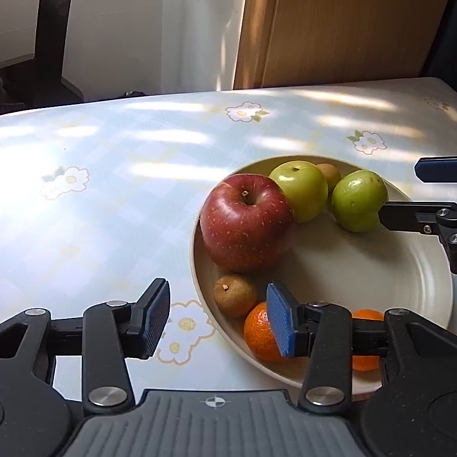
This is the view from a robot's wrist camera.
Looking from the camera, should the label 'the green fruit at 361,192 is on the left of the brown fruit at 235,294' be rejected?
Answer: Yes.
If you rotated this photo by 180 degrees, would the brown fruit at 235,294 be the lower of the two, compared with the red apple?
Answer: No.
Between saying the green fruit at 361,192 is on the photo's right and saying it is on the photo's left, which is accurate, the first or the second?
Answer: The first.
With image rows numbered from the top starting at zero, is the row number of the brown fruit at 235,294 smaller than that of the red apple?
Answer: No.
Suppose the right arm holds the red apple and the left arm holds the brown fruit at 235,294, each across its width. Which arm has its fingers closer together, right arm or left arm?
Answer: Left arm.
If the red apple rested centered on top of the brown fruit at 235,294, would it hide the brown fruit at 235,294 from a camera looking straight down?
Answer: Yes.
